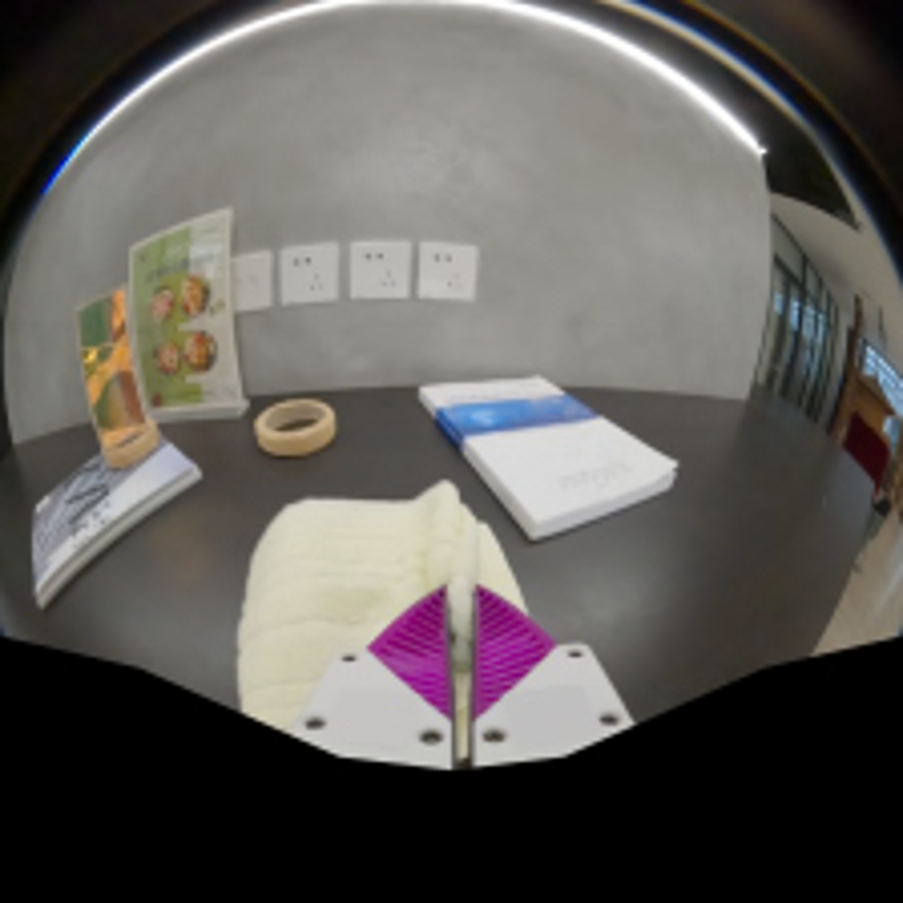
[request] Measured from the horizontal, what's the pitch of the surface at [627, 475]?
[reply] 2 deg
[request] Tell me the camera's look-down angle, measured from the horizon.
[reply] 31 deg
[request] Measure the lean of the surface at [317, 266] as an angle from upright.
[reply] 1 deg
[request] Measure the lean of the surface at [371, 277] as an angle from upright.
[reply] 2 deg
